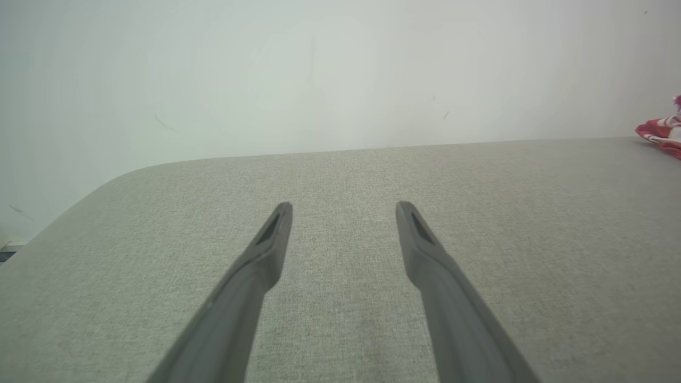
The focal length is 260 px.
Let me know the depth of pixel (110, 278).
around 20.4 centimetres
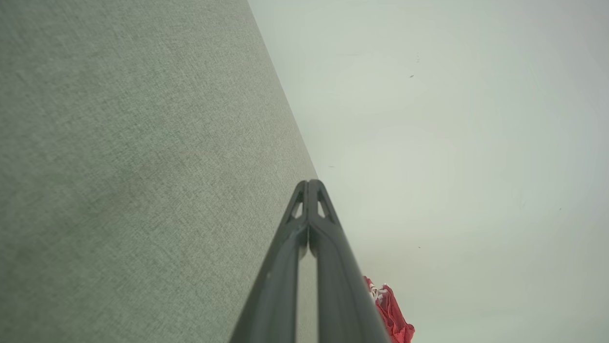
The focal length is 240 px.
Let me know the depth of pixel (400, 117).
around 49.6 centimetres
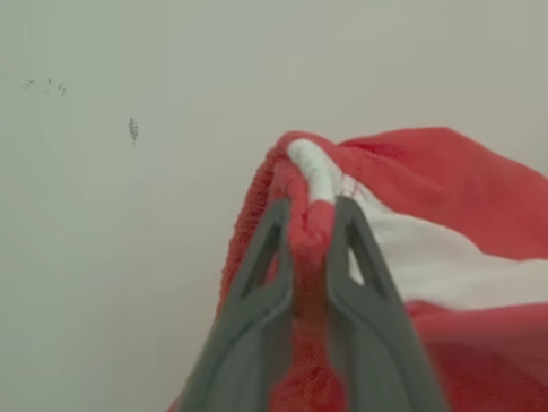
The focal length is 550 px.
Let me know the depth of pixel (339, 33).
around 27.9 centimetres
